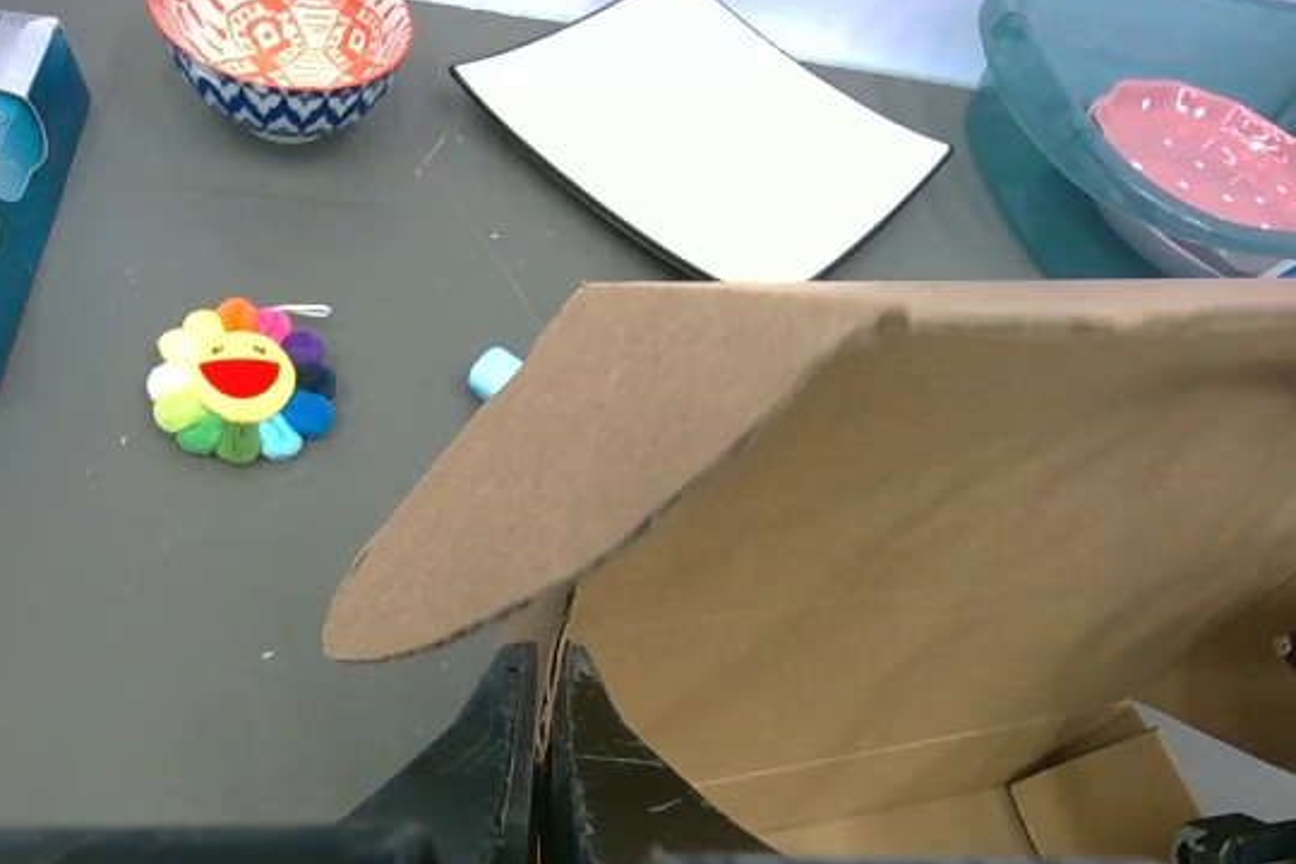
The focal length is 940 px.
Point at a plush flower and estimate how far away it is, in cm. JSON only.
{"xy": [243, 390], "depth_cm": 36.4}
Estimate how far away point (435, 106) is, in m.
0.50
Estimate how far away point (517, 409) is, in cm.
11.8
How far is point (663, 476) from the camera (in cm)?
9.7
